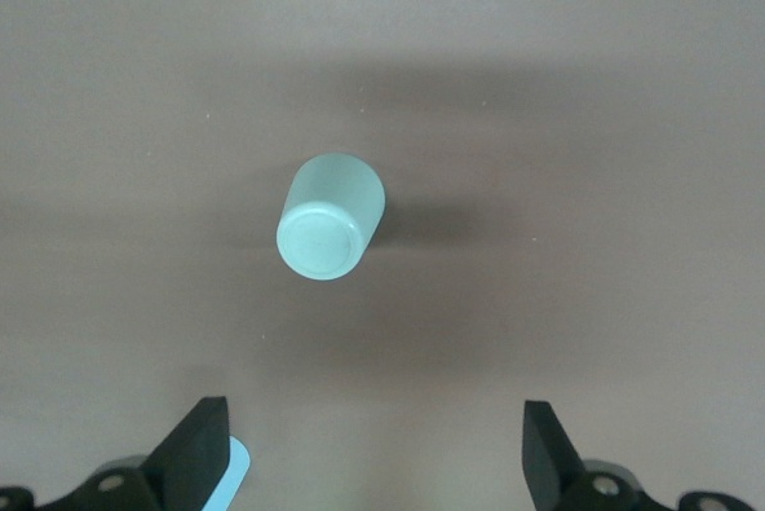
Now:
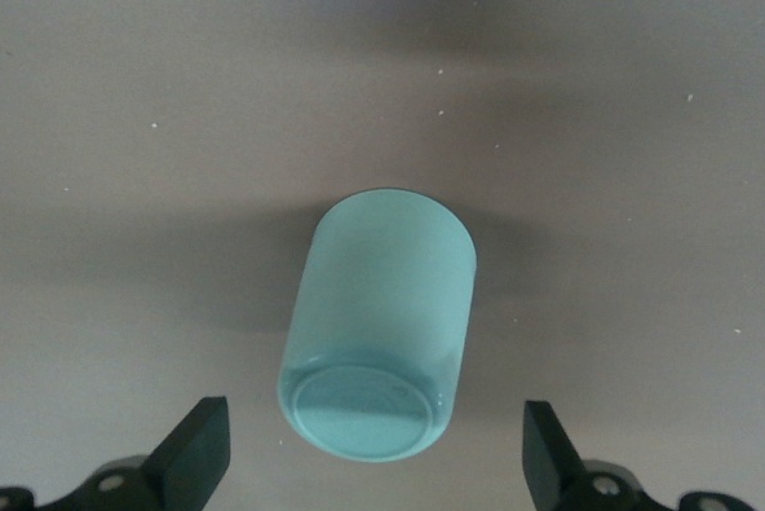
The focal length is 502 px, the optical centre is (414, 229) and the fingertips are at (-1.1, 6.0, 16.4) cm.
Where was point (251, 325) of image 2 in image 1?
[250, 243]
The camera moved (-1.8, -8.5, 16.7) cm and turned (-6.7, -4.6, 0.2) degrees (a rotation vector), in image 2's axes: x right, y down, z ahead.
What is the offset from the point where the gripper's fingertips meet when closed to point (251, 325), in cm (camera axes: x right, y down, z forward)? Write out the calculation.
Match in image 1: (250, 243)
Lens distortion: small
Corrected for the turn = (250, 243) rotated by (6.7, 4.6, -0.2) degrees = (293, 185)
Parallax in y = 185 − 325 = -140 px
Pixels from centre = 185 − 229 = -44 px
Depth = (focal length × move down − pixels from centre × move ahead) / parallax = (502 × (-8.5) − (-44) × 16.7) / (-140) = (-4267 − (-734.8)) / (-140) = -3532.2 / (-140) = 25.2 cm
Right of the camera = (x − centre x) × depth / focal length = (251 − 414) × 25.2 / 502 = -8.2 cm
Down from the camera = (y − centre y) × depth / focal length = (325 − 229) × 25.2 / 502 = 4.8 cm
From the fingertips = (right, down, depth) − fingertips = (-8.2, 4.8, 25.2) − (-1.1, 6.0, 16.4) = (-7.1, -1.2, 8.8) cm
Between the fingers? no
